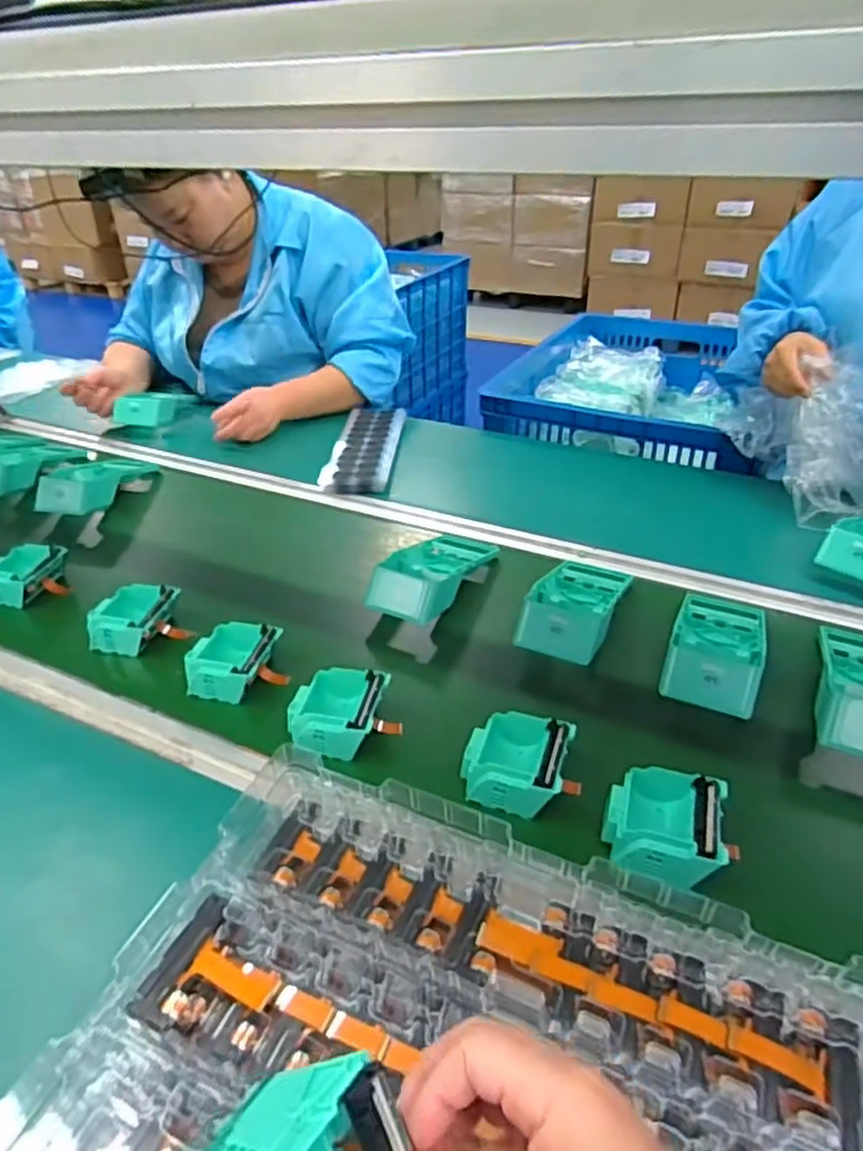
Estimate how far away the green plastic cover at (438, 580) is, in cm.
80.3
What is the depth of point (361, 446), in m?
1.12
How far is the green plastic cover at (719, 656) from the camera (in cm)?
69.1
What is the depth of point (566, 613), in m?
0.72
